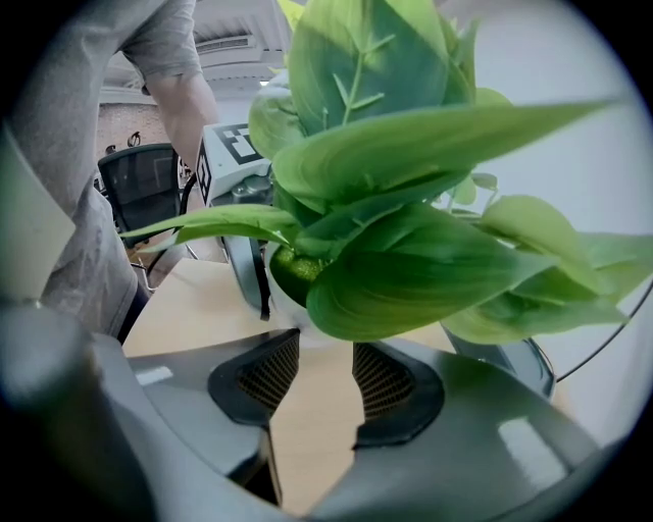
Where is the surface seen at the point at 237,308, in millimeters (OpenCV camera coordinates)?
(-125, 71, 191)

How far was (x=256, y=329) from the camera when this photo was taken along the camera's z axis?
0.17 m

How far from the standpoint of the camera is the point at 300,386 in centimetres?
13.4

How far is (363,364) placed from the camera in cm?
9.2

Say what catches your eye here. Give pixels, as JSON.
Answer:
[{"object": "white pot", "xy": [288, 303]}]

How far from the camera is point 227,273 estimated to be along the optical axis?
23.4cm

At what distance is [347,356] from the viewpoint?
170 mm

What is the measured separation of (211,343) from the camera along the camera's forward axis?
145 millimetres

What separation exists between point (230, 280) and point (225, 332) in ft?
0.30

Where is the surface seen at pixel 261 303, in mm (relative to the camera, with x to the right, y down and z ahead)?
(-49, 34, 108)

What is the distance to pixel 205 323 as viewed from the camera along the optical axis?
161 mm

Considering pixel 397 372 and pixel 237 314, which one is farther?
pixel 237 314

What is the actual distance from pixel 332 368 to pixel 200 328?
17.1 centimetres

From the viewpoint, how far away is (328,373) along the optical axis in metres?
0.15

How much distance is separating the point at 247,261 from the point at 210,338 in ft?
0.44

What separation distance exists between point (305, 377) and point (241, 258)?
0.466 ft
